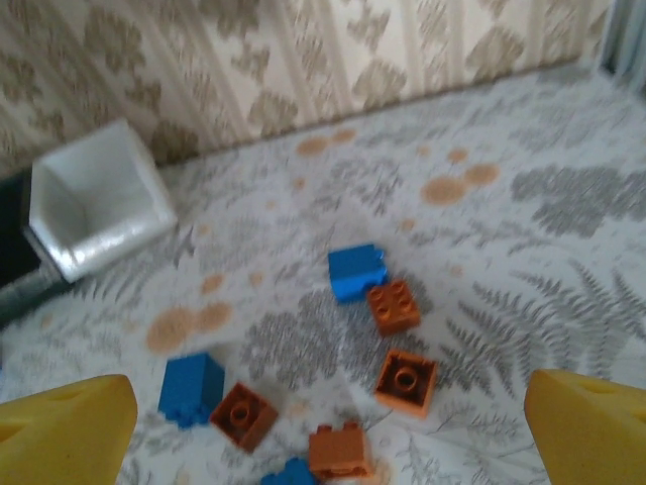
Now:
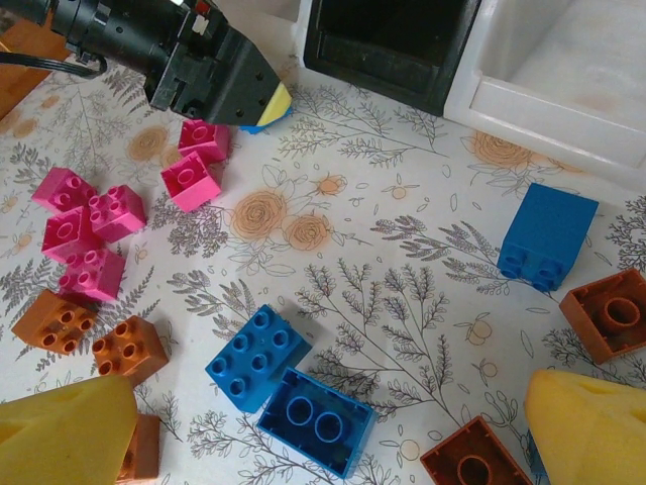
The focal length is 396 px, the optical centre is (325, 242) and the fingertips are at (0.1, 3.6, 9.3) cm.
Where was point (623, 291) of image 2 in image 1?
[240, 398]
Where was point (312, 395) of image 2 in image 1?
out of view
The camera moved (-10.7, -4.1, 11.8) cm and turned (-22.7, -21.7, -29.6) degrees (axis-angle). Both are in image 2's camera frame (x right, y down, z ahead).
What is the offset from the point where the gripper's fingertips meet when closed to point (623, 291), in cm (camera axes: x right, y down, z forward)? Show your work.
Match in image 1: (240, 398)
Lens distortion: small
Corrected for the turn = (240, 398) rotated by (22.7, 21.7, 29.6) degrees = (366, 217)
Shift in x = 366 - 623 = -257 px
Pixels from centre = 366 - 325 = 41 px
Depth = (focal length * move right - pixels from centre * move ahead) / shift = (396 * (-10.7) - 41 * 11.8) / (-257) = (-4237.2 - 483.8) / (-257) = -4721 / (-257) = 18.4 cm
Right of the camera ~ 14.0 cm
Down from the camera ~ 2.3 cm
From the fingertips = (right, down, depth) - fingertips = (14.0, 2.3, 18.4) - (0.1, 3.6, 9.3) = (13.9, -1.3, 9.1) cm
Would the fingertips close on that exact spot? no
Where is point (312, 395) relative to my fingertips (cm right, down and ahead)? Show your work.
Match in image 1: out of view, so can't triangulate
Depth by eye ~ 19.4 cm
Right of the camera = (x - centre x) * depth / focal length = (312 - 325) * 19.4 / 396 = -0.6 cm
Down from the camera = (y - centre y) * depth / focal length = (395 - 242) * 19.4 / 396 = 7.5 cm
From the fingertips = (right, down, depth) - fingertips = (-0.6, 7.5, 19.4) - (0.1, 3.6, 9.3) = (-0.7, 3.9, 10.1) cm
Would the fingertips close on that exact spot? no
